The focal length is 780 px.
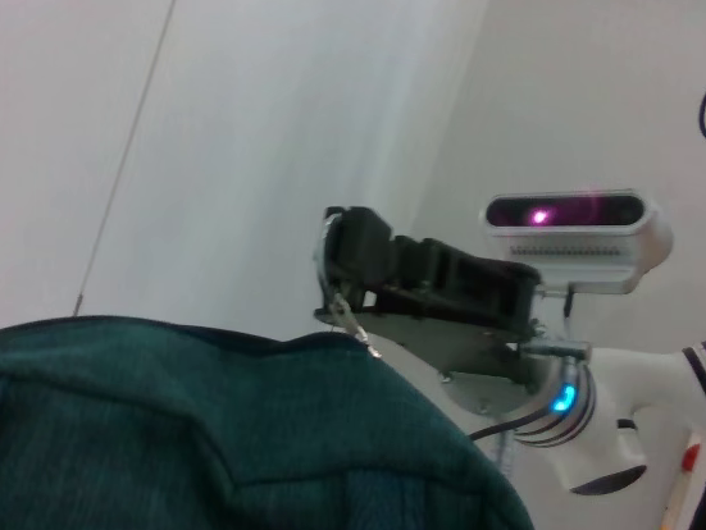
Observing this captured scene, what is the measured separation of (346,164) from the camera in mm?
1066

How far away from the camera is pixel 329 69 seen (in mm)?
923

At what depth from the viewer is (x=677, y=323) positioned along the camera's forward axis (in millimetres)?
1358

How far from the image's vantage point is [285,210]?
934mm

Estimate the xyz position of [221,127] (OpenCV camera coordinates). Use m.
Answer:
(-0.124, -0.130, 0.736)

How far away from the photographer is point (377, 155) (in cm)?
117.0

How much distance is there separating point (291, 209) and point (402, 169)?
40.3 cm

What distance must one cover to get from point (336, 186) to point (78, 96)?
0.537 meters

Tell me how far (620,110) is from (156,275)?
97.9 cm

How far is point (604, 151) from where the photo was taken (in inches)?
54.90

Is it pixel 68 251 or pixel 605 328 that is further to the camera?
pixel 605 328

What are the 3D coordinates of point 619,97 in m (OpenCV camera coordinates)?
(0.466, -0.293, 1.396)

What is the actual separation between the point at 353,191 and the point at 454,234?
1.178ft

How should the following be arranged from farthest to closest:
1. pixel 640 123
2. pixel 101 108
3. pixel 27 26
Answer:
pixel 640 123
pixel 101 108
pixel 27 26

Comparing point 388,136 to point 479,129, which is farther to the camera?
point 479,129

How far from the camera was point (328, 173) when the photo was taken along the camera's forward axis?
3.348ft

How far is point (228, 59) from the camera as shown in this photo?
28.08 inches

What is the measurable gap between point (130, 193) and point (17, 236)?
0.119m

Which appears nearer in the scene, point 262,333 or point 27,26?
point 27,26

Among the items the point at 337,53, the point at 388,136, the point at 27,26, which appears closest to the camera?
the point at 27,26

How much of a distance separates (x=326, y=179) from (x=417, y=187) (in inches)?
17.11

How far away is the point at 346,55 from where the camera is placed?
0.952 m

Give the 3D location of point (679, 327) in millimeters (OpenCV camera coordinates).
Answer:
(557, 107, 1356)
